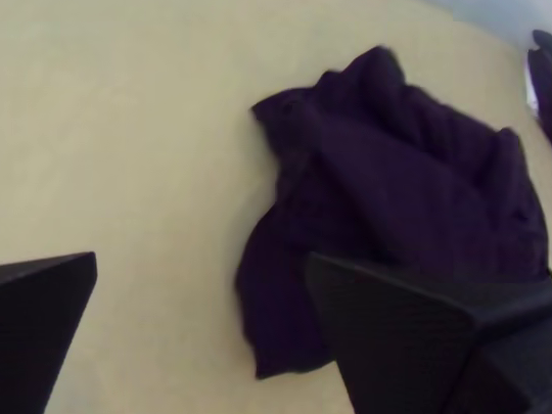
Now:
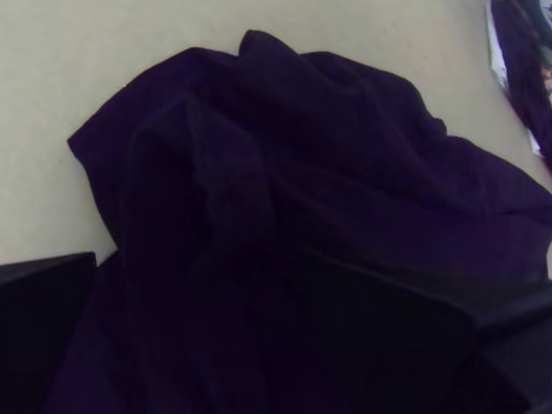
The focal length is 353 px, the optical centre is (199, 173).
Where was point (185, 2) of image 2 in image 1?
[338, 37]
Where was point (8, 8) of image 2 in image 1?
[233, 19]
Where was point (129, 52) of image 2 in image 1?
[312, 60]
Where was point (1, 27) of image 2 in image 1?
[231, 29]
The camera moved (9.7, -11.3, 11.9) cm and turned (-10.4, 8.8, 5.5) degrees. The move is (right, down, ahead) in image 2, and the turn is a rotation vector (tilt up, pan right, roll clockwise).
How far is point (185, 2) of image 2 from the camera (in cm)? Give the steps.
In image 1: (338, 37)
Lens distortion: too large to triangulate
Depth by eye ≈ 23.2 cm
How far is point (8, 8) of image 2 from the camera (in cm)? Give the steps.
In image 1: (233, 19)
Lens distortion: too large to triangulate
Depth by eye ≈ 19.9 cm
